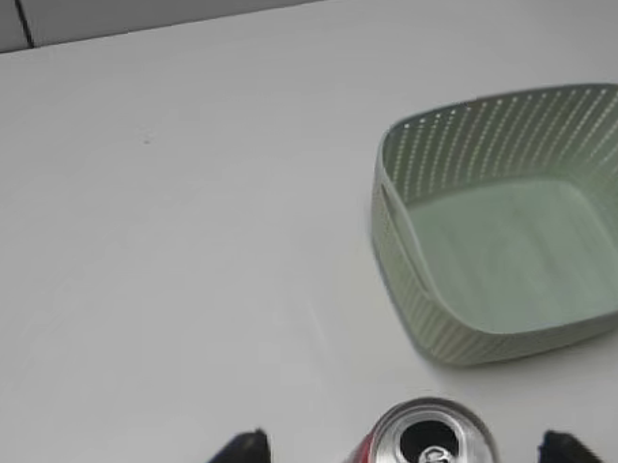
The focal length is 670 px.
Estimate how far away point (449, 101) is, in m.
0.525
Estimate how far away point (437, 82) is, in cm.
53.0
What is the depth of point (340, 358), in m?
0.414
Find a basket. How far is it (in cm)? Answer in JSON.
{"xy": [539, 217], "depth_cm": 48.9}
